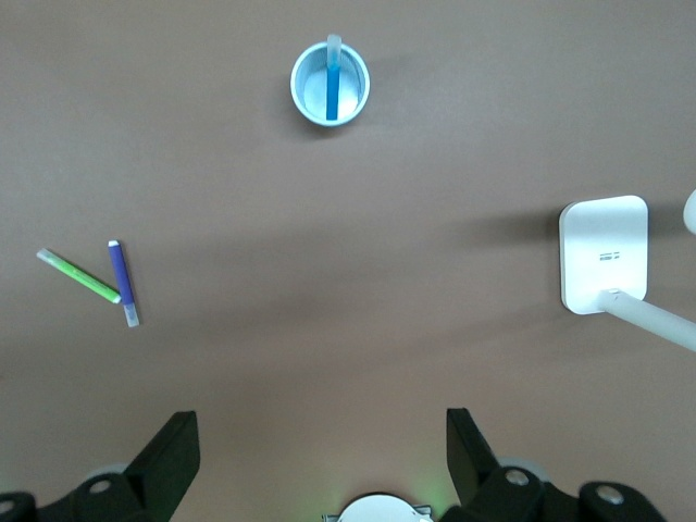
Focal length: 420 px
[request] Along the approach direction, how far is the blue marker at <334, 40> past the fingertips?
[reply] 33.5 centimeters
